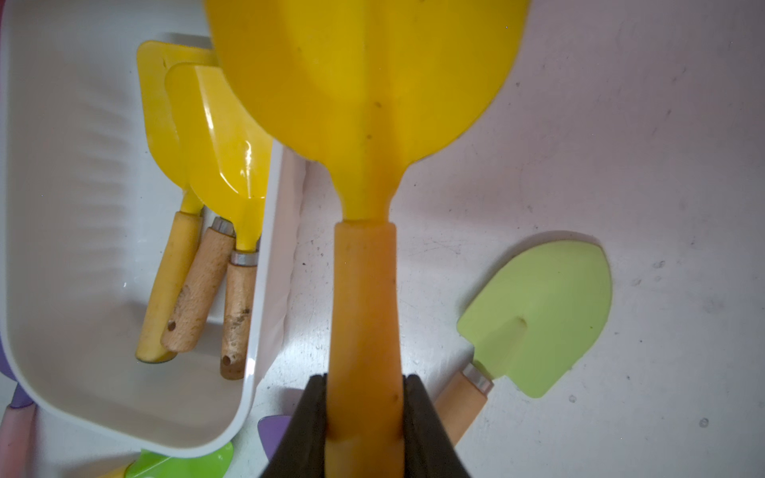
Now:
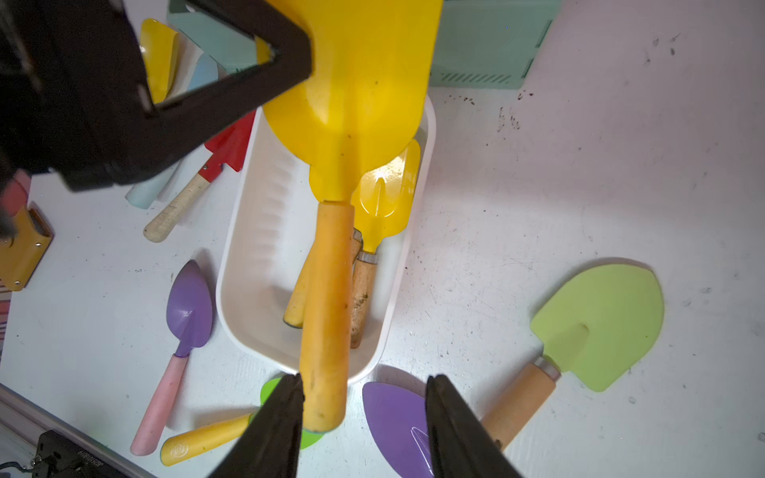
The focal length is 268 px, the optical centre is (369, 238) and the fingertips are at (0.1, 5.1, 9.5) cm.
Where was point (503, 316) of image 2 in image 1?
[427, 315]
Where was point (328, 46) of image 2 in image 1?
out of view
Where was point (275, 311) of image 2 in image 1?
[136, 337]
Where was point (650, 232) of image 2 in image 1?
[599, 195]
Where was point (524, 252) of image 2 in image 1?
[449, 232]
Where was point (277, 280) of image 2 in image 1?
[134, 294]
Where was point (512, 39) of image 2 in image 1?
out of view
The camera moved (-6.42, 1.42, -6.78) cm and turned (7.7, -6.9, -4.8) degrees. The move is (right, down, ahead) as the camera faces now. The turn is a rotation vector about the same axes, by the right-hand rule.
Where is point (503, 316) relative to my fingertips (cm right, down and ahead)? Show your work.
Same point in image 1: (427, 315)
Lens distortion: small
Corrected for the turn = (427, 315) rotated by (-7.7, 6.9, 4.8) degrees = (457, 366)
Parallax in y = 366 - 316 = 50 px
Pixels from centre = 366 - 238 = 128 px
Depth = (focal length * move down - pixels from centre * move ahead) / parallax = (268 * 1.42 - 128 * (-6.78)) / 50 = (380.56 - (-867.84)) / 50 = 1248.4 / 50 = 25.0 cm
Right of the camera: about 12.5 cm
Down from the camera: about 6.8 cm
Offset = (right, down, depth) - fingertips = (12.5, 6.8, 25.0) - (0.1, 5.1, 9.5) = (12.4, 1.7, 15.5) cm
Would the fingertips close on that exact spot? no
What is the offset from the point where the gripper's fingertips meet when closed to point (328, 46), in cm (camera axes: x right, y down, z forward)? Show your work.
Same point in image 1: out of view, so can't triangulate
Depth: about 12.2 cm
Right of the camera: about -1.8 cm
Down from the camera: about -8.2 cm
Offset = (right, down, depth) - fingertips = (-1.8, -8.2, 12.2) - (0.1, 5.1, 9.5) = (-1.9, -13.3, 2.7) cm
Would the fingertips close on that exact spot? no
